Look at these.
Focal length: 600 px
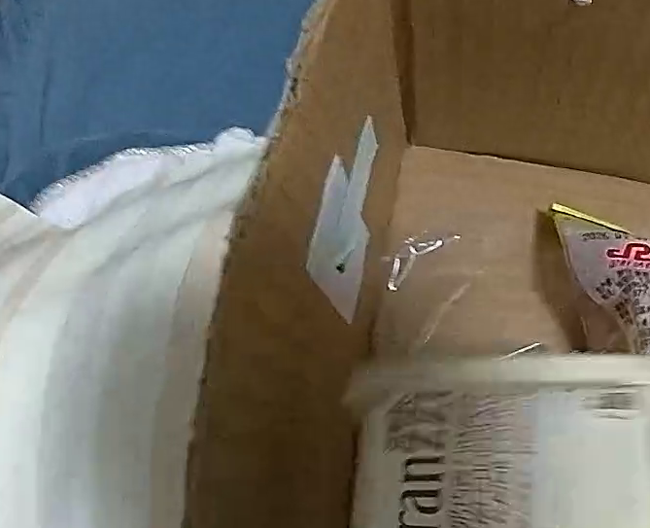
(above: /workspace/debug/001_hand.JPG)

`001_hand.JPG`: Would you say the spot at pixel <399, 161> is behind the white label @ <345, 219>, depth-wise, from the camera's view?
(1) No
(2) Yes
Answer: (2) Yes
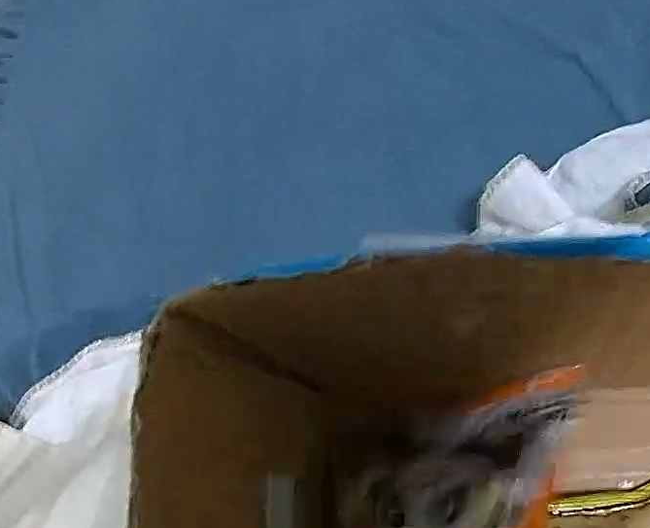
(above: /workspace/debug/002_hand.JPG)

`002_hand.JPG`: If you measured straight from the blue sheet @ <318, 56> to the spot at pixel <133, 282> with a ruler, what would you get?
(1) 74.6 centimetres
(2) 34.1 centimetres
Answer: (2) 34.1 centimetres
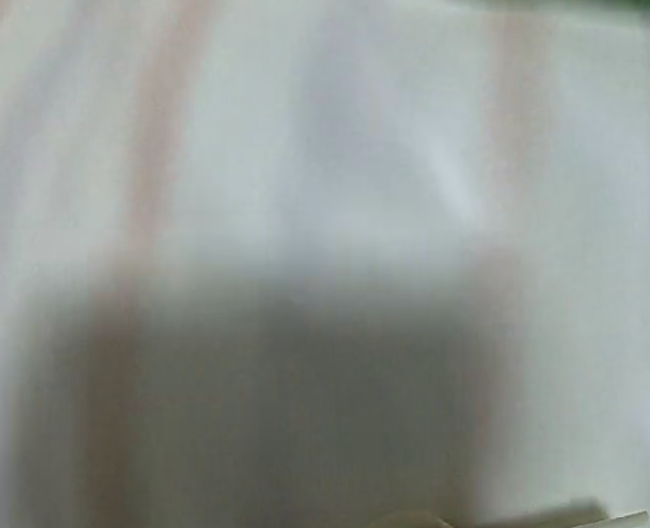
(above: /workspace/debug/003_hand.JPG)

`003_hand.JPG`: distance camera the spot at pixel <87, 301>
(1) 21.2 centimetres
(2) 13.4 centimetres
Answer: (2) 13.4 centimetres
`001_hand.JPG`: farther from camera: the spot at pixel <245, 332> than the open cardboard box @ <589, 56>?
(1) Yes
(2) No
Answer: (2) No
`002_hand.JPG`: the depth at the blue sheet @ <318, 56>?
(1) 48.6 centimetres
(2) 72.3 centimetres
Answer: (2) 72.3 centimetres
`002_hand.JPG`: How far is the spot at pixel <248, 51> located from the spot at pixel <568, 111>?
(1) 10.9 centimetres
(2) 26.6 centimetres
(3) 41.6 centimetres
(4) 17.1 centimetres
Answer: (3) 41.6 centimetres
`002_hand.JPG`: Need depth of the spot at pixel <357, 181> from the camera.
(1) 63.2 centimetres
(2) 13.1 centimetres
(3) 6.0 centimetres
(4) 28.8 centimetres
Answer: (1) 63.2 centimetres
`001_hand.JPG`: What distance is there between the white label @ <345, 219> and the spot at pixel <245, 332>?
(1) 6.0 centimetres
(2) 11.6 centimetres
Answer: (1) 6.0 centimetres
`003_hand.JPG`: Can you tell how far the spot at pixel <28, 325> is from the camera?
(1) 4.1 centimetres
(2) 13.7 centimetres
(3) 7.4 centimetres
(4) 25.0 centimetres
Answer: (2) 13.7 centimetres
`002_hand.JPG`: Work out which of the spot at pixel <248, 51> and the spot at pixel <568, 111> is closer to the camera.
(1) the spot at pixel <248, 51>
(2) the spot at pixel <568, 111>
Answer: (2) the spot at pixel <568, 111>
